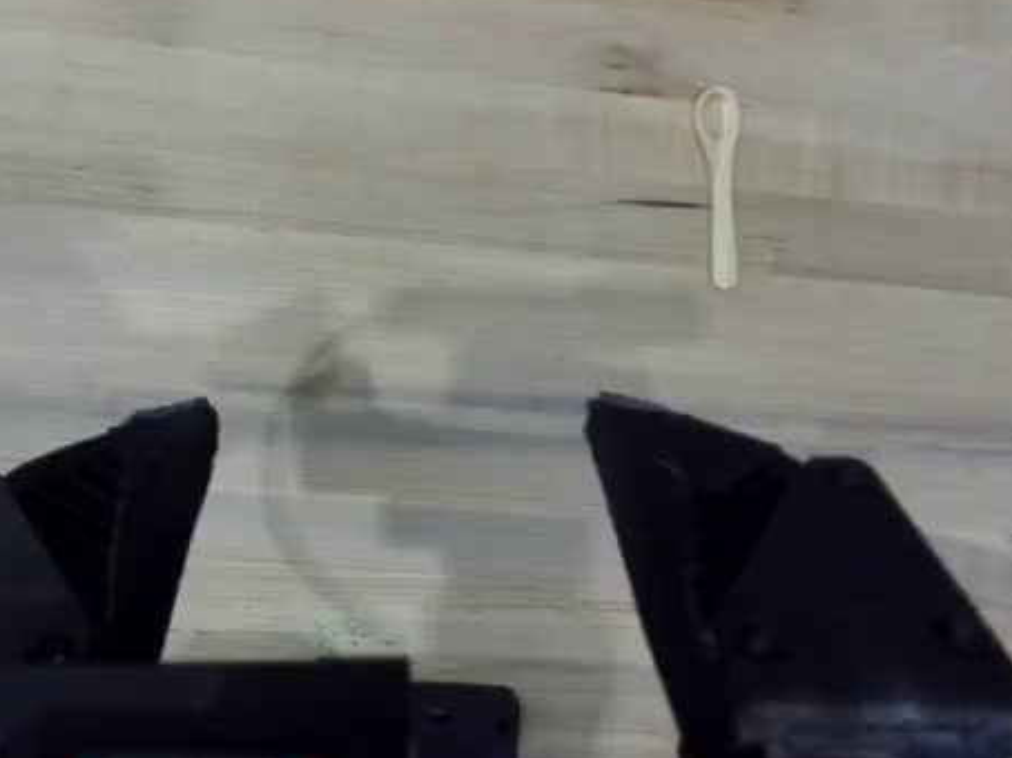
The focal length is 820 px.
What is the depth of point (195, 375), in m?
0.439
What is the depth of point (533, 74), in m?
0.445
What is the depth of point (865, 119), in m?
0.460
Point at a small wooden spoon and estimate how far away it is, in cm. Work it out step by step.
Pixel: (716, 181)
Edge pixels: (716, 85), (716, 286)
Span in the image = 286 − 85 = 201 px
Physical span ≈ 11.1 cm
Depth = focal length × physical span / span in the image = 820 × 11.1 / 201 = 45.3 cm
